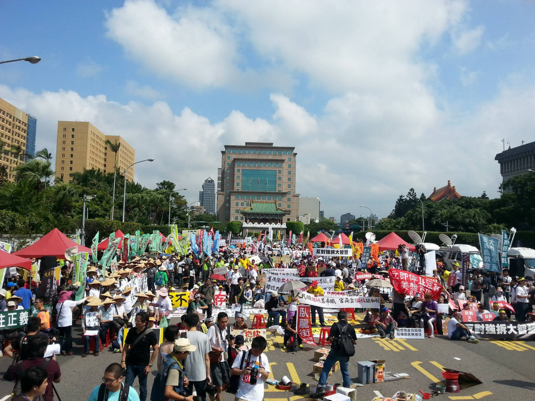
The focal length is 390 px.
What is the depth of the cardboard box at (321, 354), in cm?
839.8
